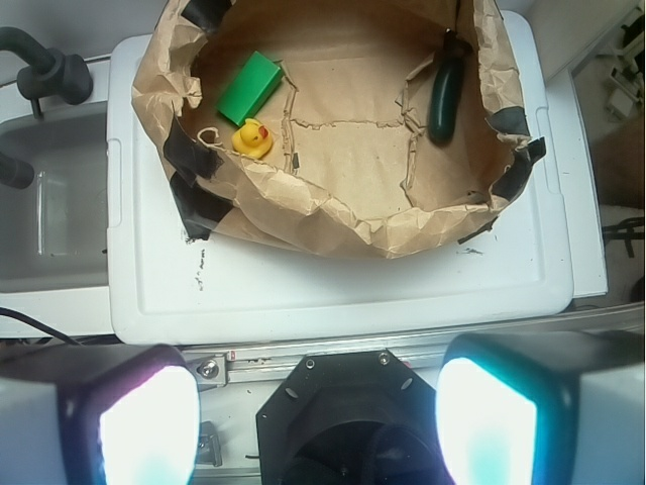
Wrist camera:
Measured point to point, the white lid at pixel (333,288) and the duck at pixel (251,137) are 139 mm apart.
From the viewpoint of this photo, the spot at pixel (506,233) is 280 mm away.
The spot at pixel (163,55) is at a depth of 194 mm.
Measured in 3D, the distance from the spot at pixel (163,55) to the spot at pixel (351,309) is 224 mm.
The estimated distance from the spot at pixel (400,70) to the spot at pixel (420,61) is 20 mm.
The range from the camera to the spot at pixel (420,61) is 288 mm.
Along the camera's viewing axis, the duck at pixel (251,137) is 267 mm out.
